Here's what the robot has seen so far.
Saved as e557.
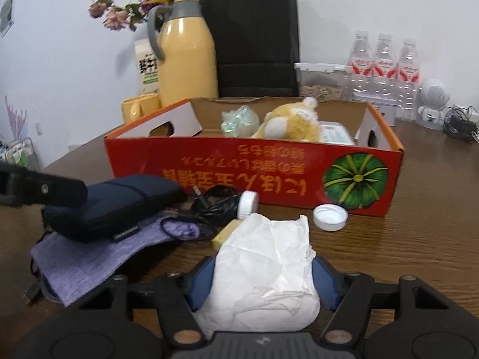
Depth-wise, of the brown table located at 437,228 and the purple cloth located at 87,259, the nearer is the purple cloth.
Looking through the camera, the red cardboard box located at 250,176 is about 24.3 centimeters away.
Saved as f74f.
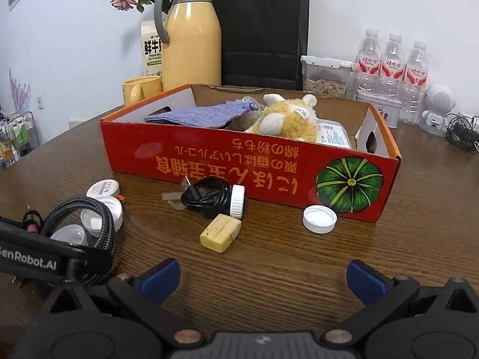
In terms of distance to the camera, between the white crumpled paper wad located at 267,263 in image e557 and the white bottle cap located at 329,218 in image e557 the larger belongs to the white bottle cap.
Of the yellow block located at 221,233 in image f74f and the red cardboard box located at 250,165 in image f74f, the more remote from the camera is the red cardboard box.
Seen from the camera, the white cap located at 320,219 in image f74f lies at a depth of 22.1 centimeters.
